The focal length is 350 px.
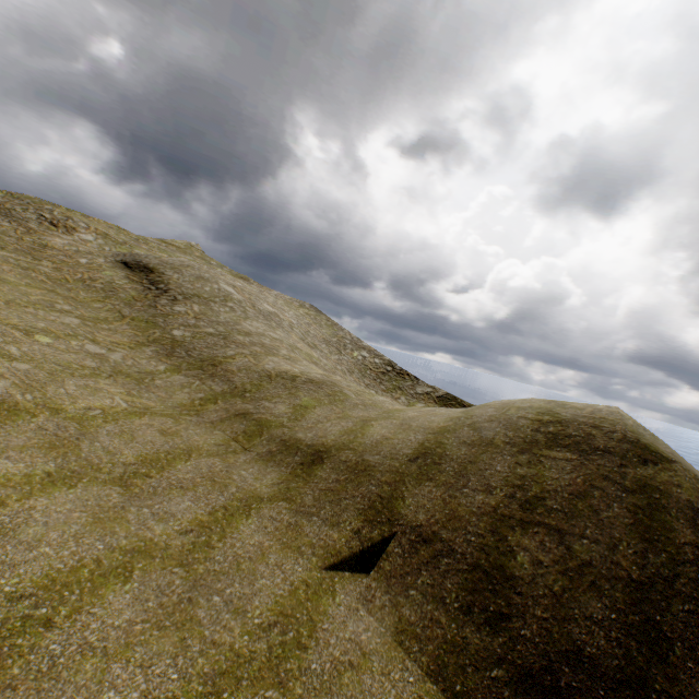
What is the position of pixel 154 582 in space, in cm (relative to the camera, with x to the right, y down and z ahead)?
(-394, 471, 707)

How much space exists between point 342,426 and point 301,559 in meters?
6.25

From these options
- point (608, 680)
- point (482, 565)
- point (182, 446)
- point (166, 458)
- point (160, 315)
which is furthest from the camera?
point (160, 315)

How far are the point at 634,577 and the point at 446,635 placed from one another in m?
4.63

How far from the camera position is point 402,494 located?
10.4m

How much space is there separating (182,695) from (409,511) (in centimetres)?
616

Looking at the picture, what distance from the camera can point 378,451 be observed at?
483 inches

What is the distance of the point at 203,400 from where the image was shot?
593 inches

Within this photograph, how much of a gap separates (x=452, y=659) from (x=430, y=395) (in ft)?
105

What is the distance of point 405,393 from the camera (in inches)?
1489

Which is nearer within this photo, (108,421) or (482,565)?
(482,565)

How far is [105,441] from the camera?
34.2 feet

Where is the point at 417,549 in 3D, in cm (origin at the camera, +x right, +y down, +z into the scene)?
(173, 507, 884)

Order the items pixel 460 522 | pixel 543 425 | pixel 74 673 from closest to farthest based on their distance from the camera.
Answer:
pixel 74 673, pixel 460 522, pixel 543 425

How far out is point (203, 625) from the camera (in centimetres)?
659

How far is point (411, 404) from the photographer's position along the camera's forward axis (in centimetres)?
3659

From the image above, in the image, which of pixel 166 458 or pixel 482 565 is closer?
pixel 482 565

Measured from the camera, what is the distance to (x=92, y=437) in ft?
34.1

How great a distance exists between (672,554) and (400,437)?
7686mm

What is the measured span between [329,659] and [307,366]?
16889 mm

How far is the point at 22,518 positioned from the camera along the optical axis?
714cm

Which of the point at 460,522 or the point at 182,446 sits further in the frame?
the point at 182,446

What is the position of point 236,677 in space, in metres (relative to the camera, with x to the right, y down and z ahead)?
(-1.93, 5.62, 5.98)
